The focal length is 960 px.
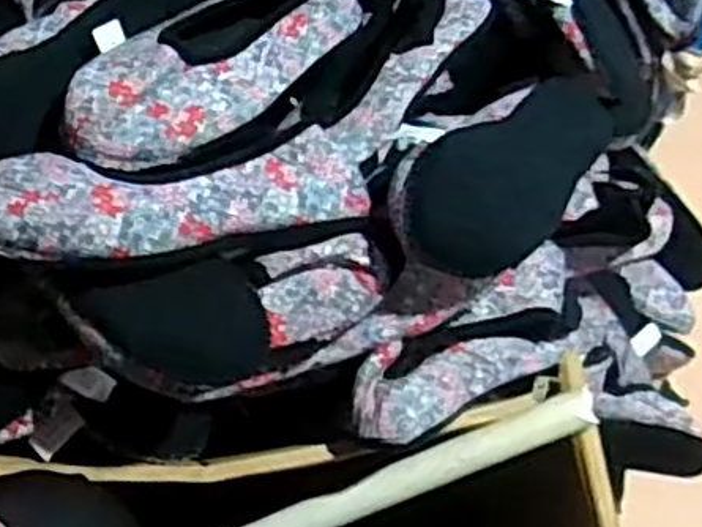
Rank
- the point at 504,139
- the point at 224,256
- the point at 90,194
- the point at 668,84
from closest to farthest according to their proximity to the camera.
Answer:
the point at 90,194 → the point at 224,256 → the point at 504,139 → the point at 668,84

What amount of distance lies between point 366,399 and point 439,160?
161 millimetres

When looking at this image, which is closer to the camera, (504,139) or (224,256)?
(224,256)

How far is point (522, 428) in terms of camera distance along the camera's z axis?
66.9cm

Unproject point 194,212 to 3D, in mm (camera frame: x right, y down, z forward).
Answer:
(-92, -30, 553)

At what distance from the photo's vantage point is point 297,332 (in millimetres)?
607

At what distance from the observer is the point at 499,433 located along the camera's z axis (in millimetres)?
669

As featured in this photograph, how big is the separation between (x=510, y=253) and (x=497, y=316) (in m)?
0.07

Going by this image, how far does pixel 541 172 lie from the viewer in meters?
0.68

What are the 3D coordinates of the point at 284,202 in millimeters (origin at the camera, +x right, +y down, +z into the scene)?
(-42, -37, 589)

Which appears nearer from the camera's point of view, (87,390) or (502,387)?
(87,390)

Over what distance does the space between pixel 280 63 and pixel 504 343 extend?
0.25m

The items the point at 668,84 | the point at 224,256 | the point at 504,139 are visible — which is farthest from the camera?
the point at 668,84

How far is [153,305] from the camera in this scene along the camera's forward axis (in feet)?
1.84

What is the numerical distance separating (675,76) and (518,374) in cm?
40.8

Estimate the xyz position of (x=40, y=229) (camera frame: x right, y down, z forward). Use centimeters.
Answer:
(-17.2, -1.8, 51.0)

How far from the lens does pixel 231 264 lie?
577mm

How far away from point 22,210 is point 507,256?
0.997 ft

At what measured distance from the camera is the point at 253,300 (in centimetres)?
57.1

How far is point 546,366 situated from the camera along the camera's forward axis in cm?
70.1

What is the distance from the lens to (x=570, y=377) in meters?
0.70

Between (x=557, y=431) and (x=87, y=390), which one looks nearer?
(x=87, y=390)

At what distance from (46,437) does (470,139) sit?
0.34 m
